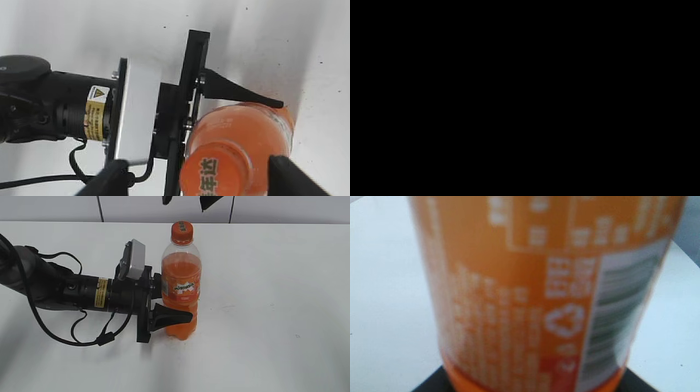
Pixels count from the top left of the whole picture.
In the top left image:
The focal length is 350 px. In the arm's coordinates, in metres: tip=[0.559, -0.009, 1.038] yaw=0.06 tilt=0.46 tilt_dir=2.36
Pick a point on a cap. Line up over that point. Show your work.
Cap: pixel (212, 180)
Where the gripper would land: (217, 165)
Gap right in the image: about -0.001 m
Gap up in the image: about -0.006 m
Image right, in the arm's axes = (cos(yaw), sin(yaw)) = (cos(0.06), sin(0.06)) = (0.998, 0.060)
Image up, in the arm's axes = (-sin(yaw), cos(yaw)) = (-0.060, 0.998)
Move = gap right * image right + gap up * image up = -0.001 * (0.998, 0.060) + (-0.006) * (-0.060, 0.998) = (-0.001, -0.006) m
Goal = tip + move = (0.559, -0.009) + (-0.001, -0.006) = (0.558, -0.015) m
Distance to move = sqrt((-0.001)^2 + (-0.006)^2) = 0.006 m
Lined up before moving (within 0.02 m)? 0.006 < 0.02, so yes
